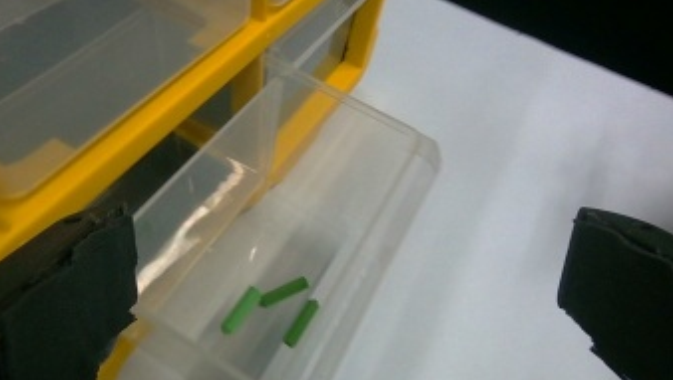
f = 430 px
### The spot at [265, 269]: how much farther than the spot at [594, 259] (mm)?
roughly 161 millimeters

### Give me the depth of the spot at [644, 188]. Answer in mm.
roughly 339 millimeters

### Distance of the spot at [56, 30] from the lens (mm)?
roughly 99 millimeters

